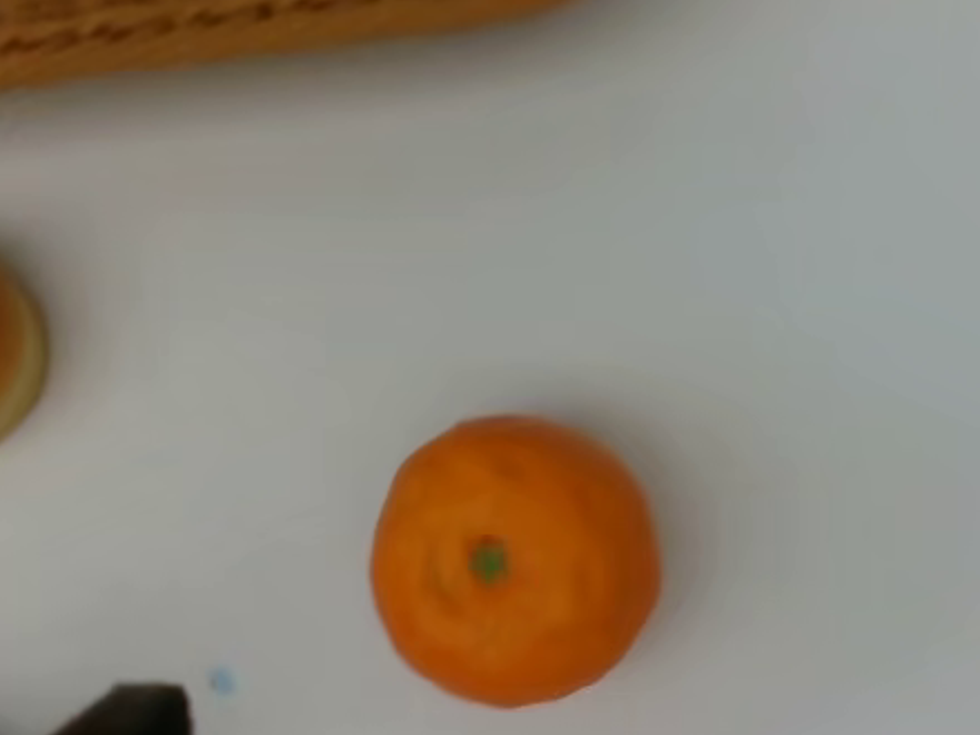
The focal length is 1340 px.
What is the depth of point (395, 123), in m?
0.389
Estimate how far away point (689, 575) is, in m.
0.357
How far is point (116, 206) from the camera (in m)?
0.392
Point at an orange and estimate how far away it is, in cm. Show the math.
Location: (513, 546)
Edge pixels: (471, 697), (562, 427)
Size in the image = √((562 - 471)² + (697 - 427)²) = 285 px
Real size ≈ 6.8 cm
Distance from the camera = focal length × real size / size in the image = 1340 × 6.8 / 285 = 32.0 cm
